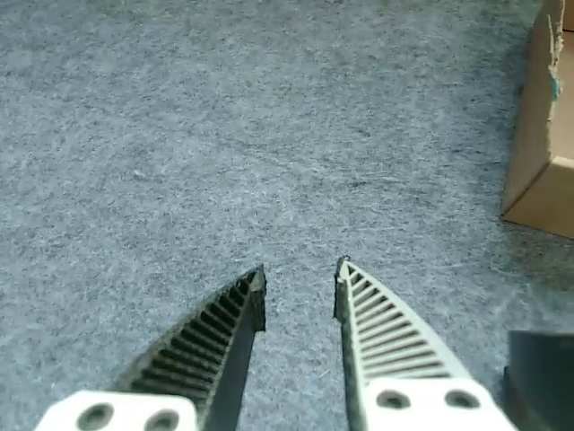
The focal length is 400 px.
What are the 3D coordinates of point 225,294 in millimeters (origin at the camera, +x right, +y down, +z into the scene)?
(-17, 23, 116)

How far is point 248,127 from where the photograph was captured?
24.6 cm

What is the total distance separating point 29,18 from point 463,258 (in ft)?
1.183

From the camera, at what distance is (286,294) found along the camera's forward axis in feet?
0.637

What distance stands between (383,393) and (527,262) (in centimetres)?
14.9

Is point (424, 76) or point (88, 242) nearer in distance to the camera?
point (88, 242)

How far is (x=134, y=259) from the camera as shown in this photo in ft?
0.691

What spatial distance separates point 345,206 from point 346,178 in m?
0.018

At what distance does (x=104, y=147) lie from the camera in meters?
0.248

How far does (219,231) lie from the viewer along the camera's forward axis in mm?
214

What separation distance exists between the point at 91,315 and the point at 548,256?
0.221m

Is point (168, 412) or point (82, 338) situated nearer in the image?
point (168, 412)

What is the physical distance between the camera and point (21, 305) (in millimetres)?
204

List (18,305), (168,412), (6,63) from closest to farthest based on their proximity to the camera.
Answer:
1. (168,412)
2. (18,305)
3. (6,63)

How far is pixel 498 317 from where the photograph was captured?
0.181 metres

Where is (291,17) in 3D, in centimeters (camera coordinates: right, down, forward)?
(0.4, -14.1, 29.0)

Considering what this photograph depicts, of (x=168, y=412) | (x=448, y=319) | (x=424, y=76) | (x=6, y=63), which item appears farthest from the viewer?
(x=6, y=63)

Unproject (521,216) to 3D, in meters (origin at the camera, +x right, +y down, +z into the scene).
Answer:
(0.112, 0.001, 0.194)

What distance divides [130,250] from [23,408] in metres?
0.083

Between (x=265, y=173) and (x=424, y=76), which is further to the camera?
(x=424, y=76)

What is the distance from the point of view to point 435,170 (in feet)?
0.721

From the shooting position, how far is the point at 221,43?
0.931ft

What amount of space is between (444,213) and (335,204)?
55 mm
